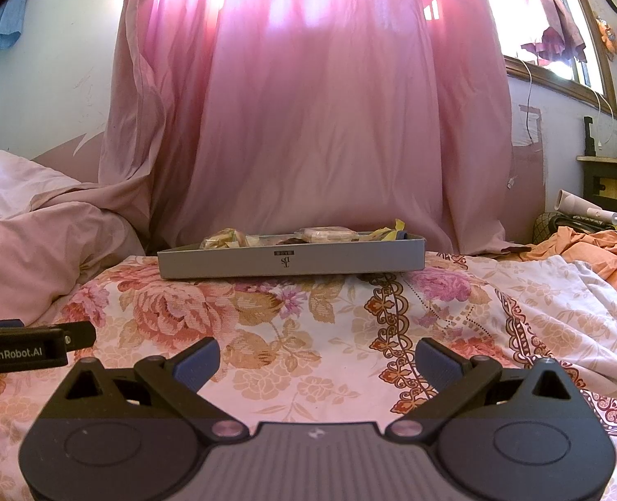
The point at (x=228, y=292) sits 14.3 inches from the camera.
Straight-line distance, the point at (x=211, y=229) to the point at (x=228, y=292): 14.9 inches.
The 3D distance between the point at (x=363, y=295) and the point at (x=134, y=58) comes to 25.4 inches.
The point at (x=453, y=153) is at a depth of 24.7 inches.
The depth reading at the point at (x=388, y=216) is 22.8 inches.
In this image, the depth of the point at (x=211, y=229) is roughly 27.6 inches.
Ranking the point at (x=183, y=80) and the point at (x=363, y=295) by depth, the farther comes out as the point at (x=183, y=80).
